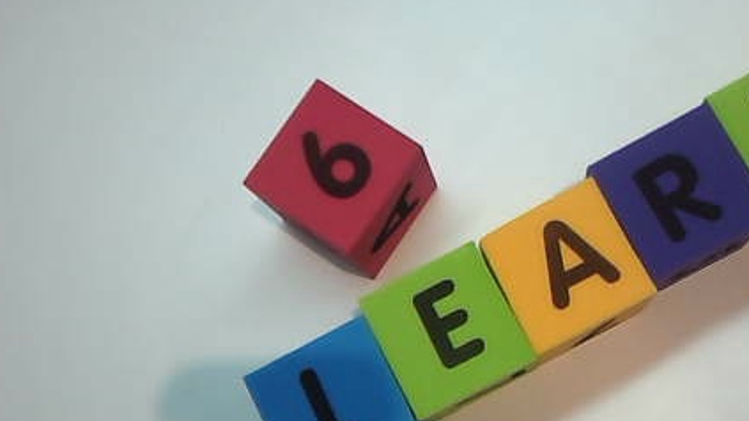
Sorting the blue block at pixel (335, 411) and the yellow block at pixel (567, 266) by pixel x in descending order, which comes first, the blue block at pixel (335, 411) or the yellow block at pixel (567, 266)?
the yellow block
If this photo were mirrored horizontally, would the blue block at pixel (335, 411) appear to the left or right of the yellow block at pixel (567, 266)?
right
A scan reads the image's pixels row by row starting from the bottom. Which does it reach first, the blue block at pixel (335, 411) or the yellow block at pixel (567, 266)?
the blue block
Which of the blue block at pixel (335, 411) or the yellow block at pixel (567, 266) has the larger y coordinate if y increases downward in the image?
the blue block
